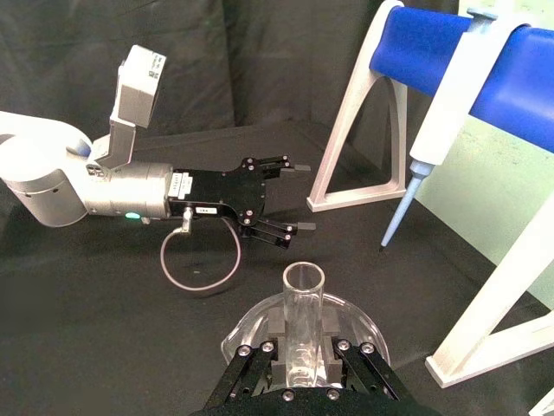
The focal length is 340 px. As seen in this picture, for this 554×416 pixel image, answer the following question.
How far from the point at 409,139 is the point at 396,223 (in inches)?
21.67

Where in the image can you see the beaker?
(247, 324)

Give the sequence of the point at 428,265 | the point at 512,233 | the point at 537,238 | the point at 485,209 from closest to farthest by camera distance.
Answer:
the point at 537,238 < the point at 428,265 < the point at 512,233 < the point at 485,209

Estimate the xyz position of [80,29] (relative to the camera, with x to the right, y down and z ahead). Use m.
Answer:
(-0.337, -0.310, 0.583)

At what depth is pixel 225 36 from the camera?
2.150 ft

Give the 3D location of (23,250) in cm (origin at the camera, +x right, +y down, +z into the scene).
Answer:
(-32.4, 5.3, 43.3)

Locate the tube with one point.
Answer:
(303, 303)

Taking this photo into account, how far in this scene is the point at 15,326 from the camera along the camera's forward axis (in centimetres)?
34.3

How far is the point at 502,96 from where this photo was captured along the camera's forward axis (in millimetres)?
256

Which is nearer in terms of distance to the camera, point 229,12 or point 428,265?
point 428,265

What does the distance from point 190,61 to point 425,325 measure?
1.981 feet

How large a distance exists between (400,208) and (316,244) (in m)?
0.15

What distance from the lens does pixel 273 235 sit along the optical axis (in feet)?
1.11

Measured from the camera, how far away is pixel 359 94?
429mm

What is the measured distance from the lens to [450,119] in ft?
0.90

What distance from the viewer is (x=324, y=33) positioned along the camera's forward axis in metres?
0.71

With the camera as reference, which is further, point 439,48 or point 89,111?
point 89,111

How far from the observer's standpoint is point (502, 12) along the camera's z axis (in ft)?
0.79

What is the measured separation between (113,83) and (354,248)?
0.54 meters
